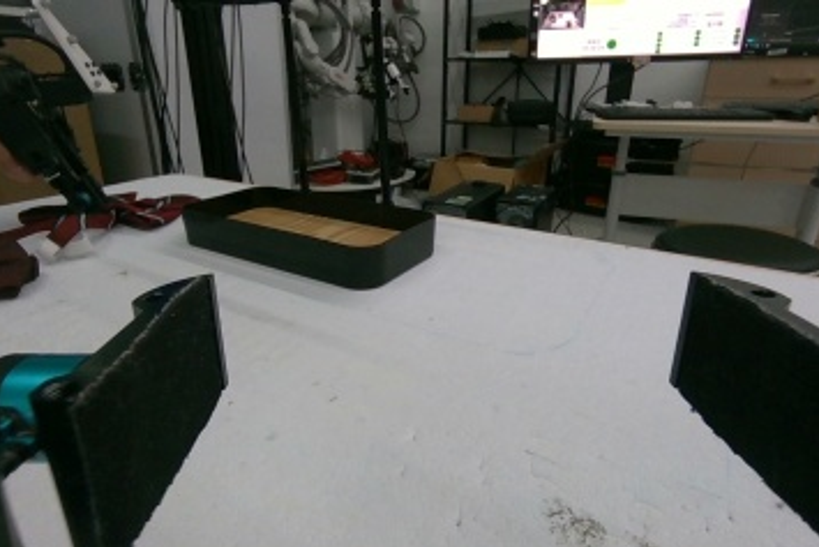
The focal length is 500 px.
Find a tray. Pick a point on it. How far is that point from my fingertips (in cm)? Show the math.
Where the fingertips would meet: pixel (433, 315), depth ≈ 11.2 cm
Tray: pixel (337, 250), depth ≈ 31.9 cm
Ahead = object depth - fingertip depth = 31.9 - 11.2 = 20.7 cm
Right of the fingertips ≈ -4.4 cm
Down from the fingertips ≈ -2.6 cm
Straight-line distance = sqrt(ahead^2 + right^2 + down^2) = sqrt(20.7^2 + (-4.4)^2 + (-2.6)^2) = 21.3 cm
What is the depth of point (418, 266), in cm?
35.7
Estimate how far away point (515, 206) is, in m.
1.72
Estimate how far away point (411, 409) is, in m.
0.21
